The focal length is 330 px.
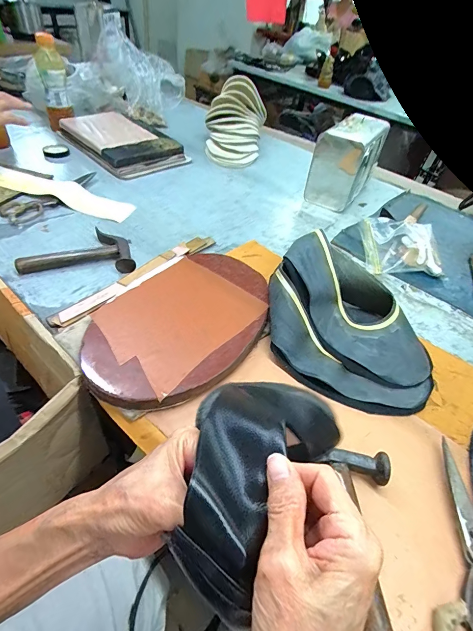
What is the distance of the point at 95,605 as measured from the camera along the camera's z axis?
377 mm

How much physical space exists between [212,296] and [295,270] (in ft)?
0.43

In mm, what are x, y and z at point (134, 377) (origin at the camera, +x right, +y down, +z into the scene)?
(-119, 72, 388)

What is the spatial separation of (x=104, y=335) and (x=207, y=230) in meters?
0.34

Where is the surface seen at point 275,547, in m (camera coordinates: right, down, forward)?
(0.018, 0.111, 0.159)

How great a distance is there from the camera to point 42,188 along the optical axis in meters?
0.70

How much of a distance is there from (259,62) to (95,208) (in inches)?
89.23

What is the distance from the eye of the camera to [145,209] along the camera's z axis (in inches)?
28.04

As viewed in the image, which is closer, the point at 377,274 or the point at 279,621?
the point at 279,621

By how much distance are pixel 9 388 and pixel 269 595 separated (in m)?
0.59

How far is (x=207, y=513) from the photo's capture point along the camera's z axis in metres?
0.17

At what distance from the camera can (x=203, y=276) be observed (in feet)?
1.73

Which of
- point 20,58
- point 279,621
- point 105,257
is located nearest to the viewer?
point 279,621

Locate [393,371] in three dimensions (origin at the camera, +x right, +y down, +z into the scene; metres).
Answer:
(0.215, 0.077, 0.456)

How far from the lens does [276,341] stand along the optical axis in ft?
1.46

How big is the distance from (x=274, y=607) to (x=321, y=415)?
0.23 metres

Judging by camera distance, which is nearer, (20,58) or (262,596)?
(262,596)

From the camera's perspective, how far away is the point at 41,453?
0.39 metres

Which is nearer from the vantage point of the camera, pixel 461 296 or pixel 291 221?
pixel 461 296

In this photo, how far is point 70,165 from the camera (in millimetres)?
843

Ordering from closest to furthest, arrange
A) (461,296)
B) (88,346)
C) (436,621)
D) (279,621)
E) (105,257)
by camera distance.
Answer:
(279,621)
(436,621)
(88,346)
(105,257)
(461,296)

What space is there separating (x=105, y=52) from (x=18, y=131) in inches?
22.50

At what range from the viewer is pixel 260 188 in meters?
0.86
